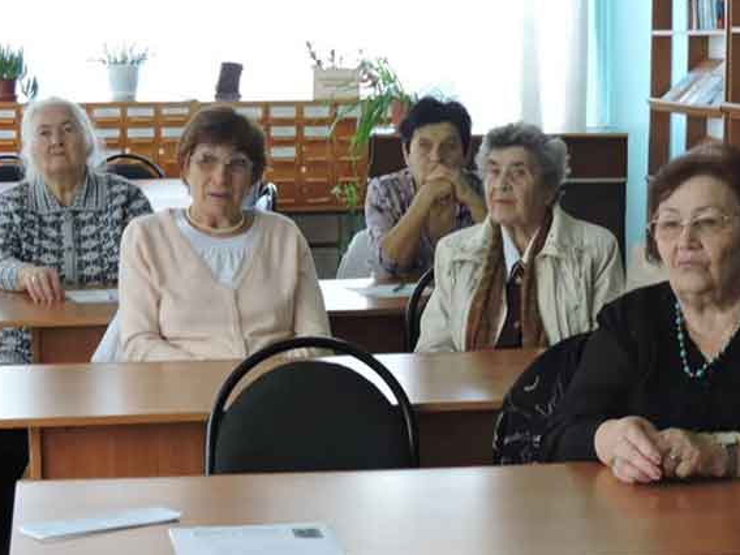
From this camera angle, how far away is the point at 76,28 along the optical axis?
30.7 ft

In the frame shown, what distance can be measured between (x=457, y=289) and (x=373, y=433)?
3.47 ft

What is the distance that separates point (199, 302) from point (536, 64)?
19.2 feet

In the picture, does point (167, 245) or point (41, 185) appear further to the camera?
point (41, 185)

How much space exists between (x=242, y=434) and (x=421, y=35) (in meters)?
6.77

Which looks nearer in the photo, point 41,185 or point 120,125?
point 41,185

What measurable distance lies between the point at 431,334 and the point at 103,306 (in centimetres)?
102

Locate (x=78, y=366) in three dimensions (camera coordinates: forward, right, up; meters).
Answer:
(3.79, -0.65, -0.20)

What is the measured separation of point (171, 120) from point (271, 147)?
53 cm

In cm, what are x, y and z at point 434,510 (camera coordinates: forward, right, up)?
(257, 10, -35)

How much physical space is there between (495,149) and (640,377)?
4.82ft

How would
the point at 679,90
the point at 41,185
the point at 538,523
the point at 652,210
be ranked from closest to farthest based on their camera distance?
the point at 538,523, the point at 652,210, the point at 41,185, the point at 679,90

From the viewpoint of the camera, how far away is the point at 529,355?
13.1 ft

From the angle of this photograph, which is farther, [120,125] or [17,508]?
[120,125]

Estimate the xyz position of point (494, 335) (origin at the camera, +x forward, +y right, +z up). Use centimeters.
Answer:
(417, 30, -14)

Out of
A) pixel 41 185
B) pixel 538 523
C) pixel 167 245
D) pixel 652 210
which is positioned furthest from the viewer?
pixel 41 185

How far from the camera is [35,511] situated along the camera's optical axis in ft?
8.42

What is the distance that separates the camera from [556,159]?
4292 millimetres

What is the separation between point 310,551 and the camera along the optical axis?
7.63 ft

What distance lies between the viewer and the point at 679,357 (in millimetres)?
2923

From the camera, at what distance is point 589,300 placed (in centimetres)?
413

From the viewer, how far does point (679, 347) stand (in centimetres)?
293

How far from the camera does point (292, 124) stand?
8.70 metres
